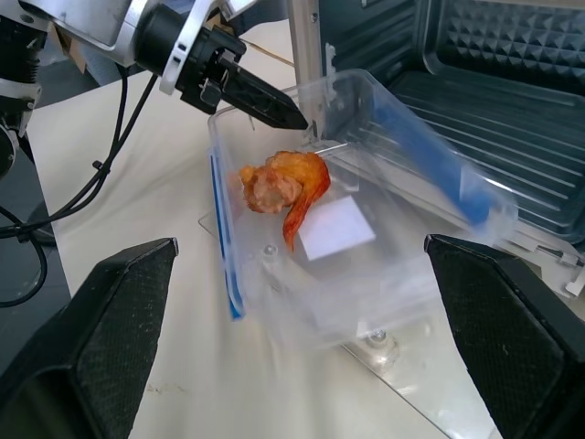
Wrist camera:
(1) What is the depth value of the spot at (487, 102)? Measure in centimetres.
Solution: 36.1 centimetres, roughly.
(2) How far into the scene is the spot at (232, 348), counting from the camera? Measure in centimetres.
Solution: About 26.0 centimetres from the camera.
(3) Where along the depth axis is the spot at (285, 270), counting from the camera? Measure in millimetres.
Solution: 279 millimetres.
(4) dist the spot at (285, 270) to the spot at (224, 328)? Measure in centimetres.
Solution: I'd say 6.4 centimetres.
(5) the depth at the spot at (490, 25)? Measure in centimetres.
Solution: 35.9 centimetres.
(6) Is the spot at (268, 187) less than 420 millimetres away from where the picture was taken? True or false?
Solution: true
